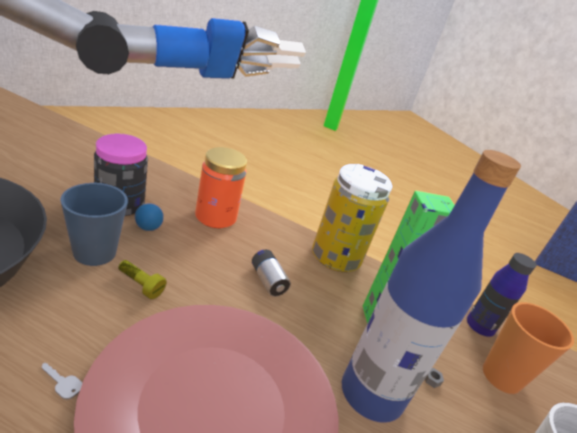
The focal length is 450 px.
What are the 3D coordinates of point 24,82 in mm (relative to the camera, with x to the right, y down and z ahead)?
(-1427, -724, 2439)

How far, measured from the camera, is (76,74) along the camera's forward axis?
2545 mm

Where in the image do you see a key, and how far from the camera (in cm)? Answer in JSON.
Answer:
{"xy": [64, 383], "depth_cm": 43.2}

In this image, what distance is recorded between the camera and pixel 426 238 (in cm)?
39.6

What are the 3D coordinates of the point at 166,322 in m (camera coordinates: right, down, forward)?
(-0.137, 0.119, 0.507)

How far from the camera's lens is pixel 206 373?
477 millimetres

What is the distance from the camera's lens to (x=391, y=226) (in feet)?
7.734

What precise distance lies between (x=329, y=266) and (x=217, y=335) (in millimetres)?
219

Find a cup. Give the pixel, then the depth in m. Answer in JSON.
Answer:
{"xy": [94, 230], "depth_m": 0.531}

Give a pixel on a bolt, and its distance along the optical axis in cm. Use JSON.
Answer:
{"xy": [148, 282], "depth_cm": 53.2}

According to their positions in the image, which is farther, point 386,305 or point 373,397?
point 373,397

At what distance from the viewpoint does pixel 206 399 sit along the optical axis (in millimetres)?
452

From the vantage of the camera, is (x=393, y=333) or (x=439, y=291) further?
(x=393, y=333)

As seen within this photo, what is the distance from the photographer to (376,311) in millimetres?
448

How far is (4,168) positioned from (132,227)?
9.24 inches

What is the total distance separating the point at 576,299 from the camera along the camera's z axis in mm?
2206

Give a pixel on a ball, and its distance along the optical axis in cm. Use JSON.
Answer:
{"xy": [149, 216], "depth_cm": 62.8}

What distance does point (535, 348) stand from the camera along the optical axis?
1.661ft

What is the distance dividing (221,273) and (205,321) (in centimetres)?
10.2

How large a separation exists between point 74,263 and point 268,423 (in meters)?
0.312

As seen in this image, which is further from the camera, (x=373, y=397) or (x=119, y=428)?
(x=373, y=397)
